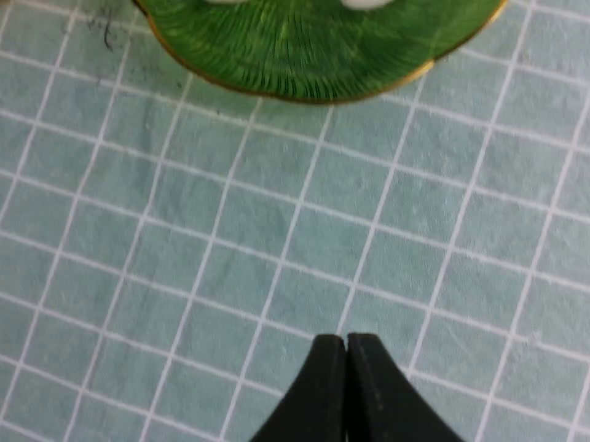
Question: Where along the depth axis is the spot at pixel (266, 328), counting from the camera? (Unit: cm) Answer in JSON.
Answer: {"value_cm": 34.8}

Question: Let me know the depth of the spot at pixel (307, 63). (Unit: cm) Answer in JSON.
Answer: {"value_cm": 35.3}

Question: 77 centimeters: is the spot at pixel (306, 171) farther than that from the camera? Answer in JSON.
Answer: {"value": false}

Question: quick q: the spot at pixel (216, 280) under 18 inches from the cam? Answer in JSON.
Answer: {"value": true}

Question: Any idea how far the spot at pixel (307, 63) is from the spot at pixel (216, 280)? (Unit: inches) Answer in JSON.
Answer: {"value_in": 5.9}

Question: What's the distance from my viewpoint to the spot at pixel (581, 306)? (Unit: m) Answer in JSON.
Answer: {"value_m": 0.314}

